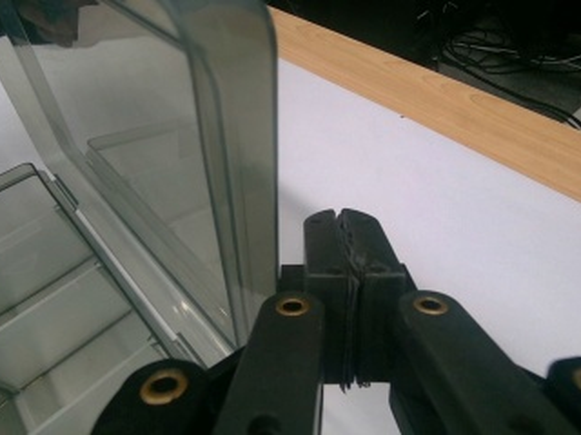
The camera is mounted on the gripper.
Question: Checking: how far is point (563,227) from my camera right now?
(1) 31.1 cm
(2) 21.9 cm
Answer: (2) 21.9 cm

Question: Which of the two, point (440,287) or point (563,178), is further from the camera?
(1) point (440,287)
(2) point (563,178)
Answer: (2) point (563,178)

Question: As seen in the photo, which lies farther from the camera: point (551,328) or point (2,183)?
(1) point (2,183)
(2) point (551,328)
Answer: (1) point (2,183)

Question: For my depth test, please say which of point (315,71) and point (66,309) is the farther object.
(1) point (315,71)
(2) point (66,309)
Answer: (1) point (315,71)

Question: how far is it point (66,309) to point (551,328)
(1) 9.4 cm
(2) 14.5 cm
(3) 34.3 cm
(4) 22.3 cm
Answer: (4) 22.3 cm

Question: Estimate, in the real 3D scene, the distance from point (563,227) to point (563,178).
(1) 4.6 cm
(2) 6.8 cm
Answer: (2) 6.8 cm

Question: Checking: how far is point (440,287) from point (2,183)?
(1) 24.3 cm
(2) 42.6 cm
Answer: (1) 24.3 cm

